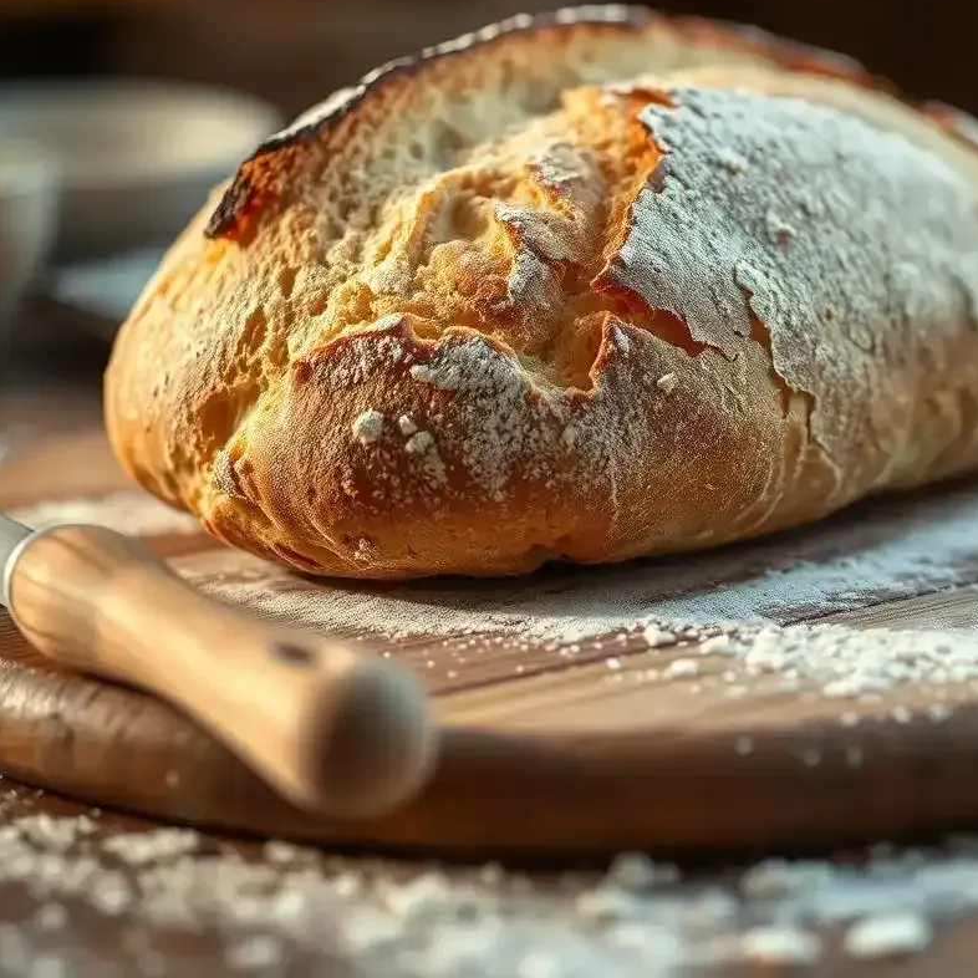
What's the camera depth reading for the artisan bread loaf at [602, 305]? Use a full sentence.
The depth at the artisan bread loaf at [602, 305] is 26.5 in.
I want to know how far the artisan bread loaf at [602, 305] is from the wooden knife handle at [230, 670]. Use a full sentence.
The artisan bread loaf at [602, 305] and the wooden knife handle at [230, 670] are 5.7 in apart.
